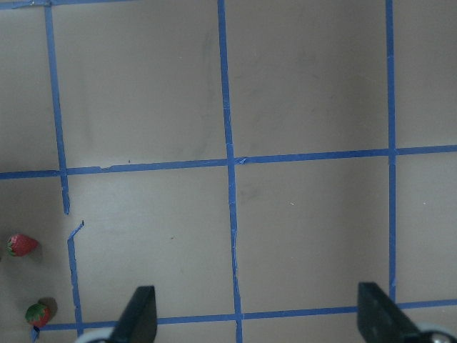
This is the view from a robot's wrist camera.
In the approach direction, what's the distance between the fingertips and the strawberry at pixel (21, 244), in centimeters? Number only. 29.9
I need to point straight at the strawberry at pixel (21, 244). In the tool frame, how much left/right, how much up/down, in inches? left: 12.2, then down: 3.0
